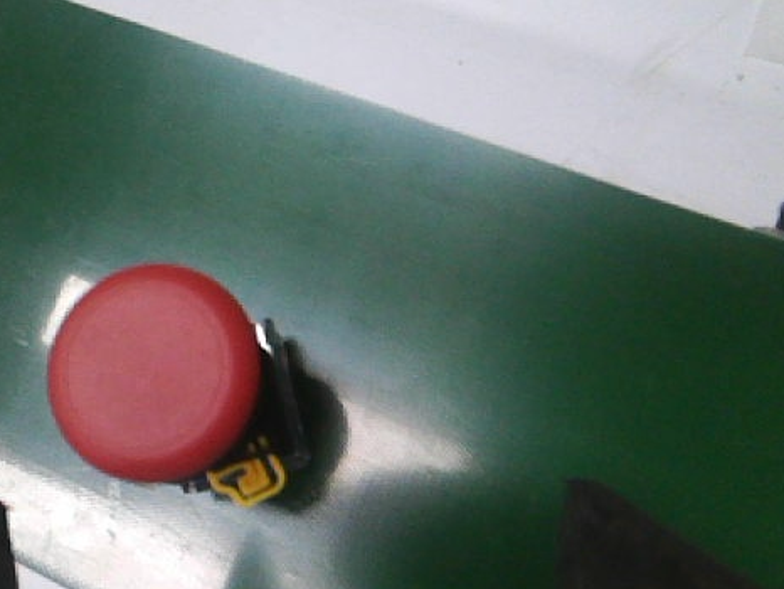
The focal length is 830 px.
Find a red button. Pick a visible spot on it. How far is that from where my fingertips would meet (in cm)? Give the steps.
Where the fingertips would meet: at (300, 556), depth ~ 11.7 cm
Red button: at (155, 369), depth ~ 13.9 cm
Forward = object depth - fingertip depth = 13.9 - 11.7 = 2.2 cm
Right of the fingertips ~ -2.4 cm
Down from the fingertips ~ -2.5 cm
Distance = sqrt(forward**2 + right**2 + down**2) = sqrt(2.2**2 + (-2.4)**2 + (-2.5)**2) = 4.1 cm
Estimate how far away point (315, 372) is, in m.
0.210
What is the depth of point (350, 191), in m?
0.217
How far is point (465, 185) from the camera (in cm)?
21.2
